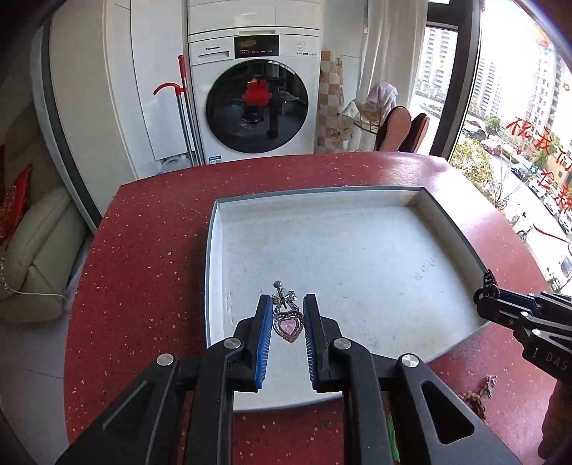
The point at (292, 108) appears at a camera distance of 0.914 metres.
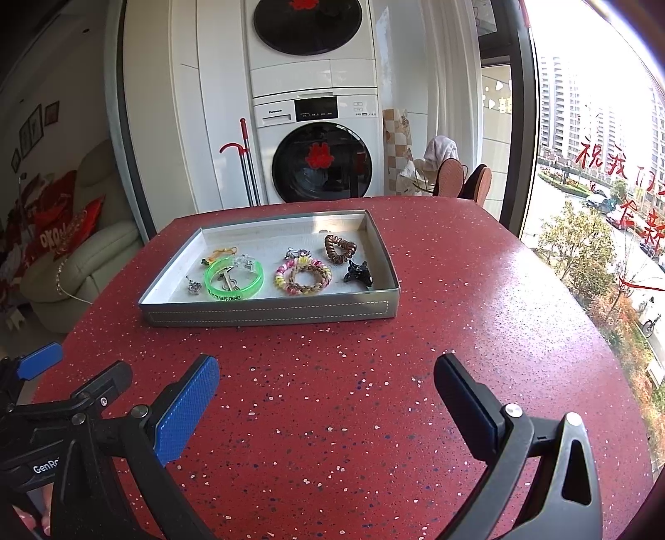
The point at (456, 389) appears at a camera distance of 0.079 metres.
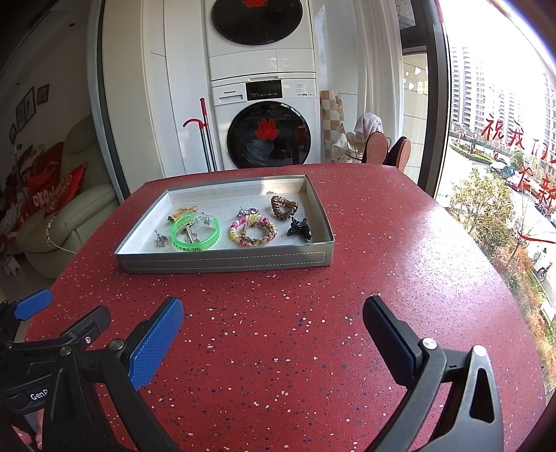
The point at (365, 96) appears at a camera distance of 0.925 metres.
